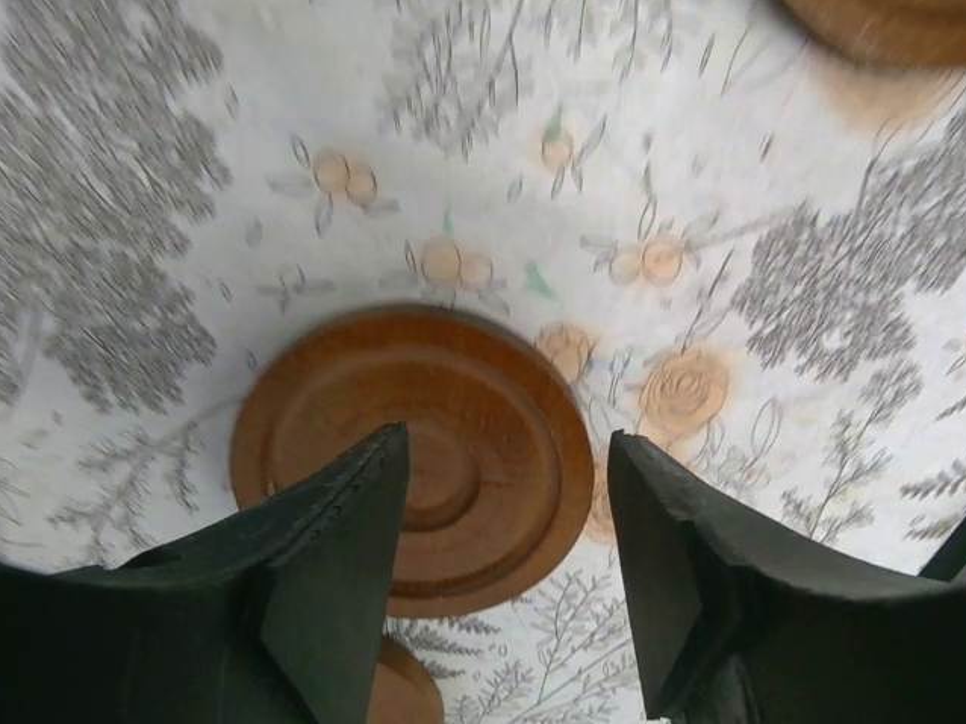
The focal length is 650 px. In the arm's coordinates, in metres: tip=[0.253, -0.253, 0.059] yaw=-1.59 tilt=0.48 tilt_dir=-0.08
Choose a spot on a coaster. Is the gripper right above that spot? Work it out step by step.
Coaster: pixel (479, 421)
Spot straight below the gripper: (506, 379)
Error right in the picture ≈ -0.009 m
Error up in the picture ≈ -0.014 m
Picture right, in the arm's axes = (cos(yaw), sin(yaw)) = (cos(-1.59), sin(-1.59)) = (-0.019, -1.000)
Picture up, in the arm's axes = (-sin(yaw), cos(yaw)) = (1.000, -0.019)
Move = error right × picture right + error up × picture up = -0.009 × (-0.019, -1.000) + (-0.014) × (1.000, -0.019) = (-0.014, 0.009) m
New position = tip + move = (0.253, -0.253) + (-0.014, 0.009) = (0.239, -0.244) m
Length of the move = √((-0.014)² + 0.009²) = 0.017 m
Lined up (within 0.02 m)? 0.017 < 0.02, so yes
